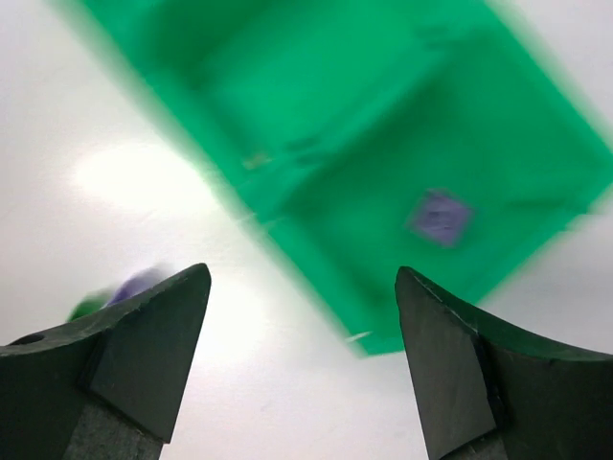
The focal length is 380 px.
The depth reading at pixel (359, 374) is 0.278m.
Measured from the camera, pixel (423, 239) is 0.263m away.
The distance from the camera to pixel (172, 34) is 0.224m.
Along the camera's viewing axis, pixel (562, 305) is 0.268m out.
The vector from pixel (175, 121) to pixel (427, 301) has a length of 0.199m.
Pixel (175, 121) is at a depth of 0.238m.
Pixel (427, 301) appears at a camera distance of 0.106m.
